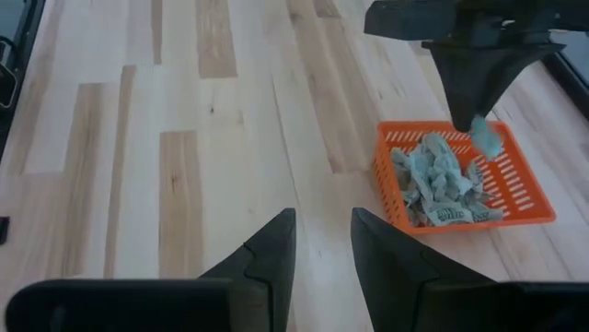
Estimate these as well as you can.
**Question:** Is the bin at [525, 188] left or right of the gripper, and by how much?
**Answer:** It comes to 22.0 centimetres to the right.

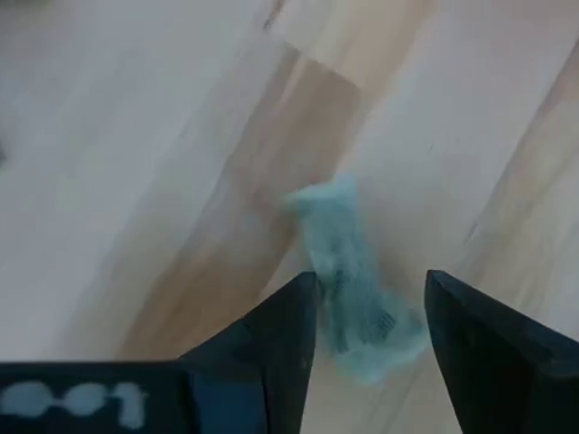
**Question:** Is the crumpled pale green Stevia packet at [349, 295] left or right of the gripper, and by how much?
**Answer:** It comes to 0.7 centimetres to the left.

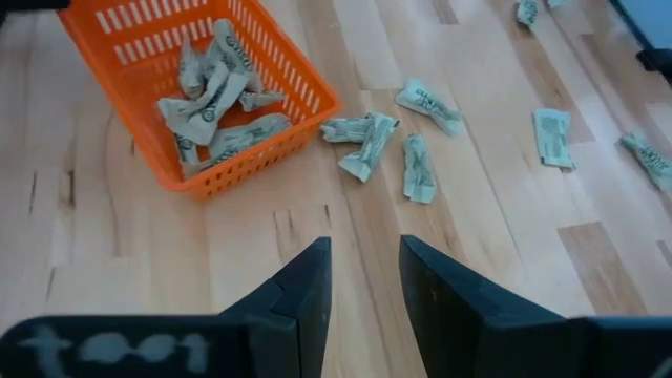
**Question:** Is the bin at [200, 95] left or right of the gripper, and by how much?
**Answer:** It comes to 11.3 centimetres to the left.

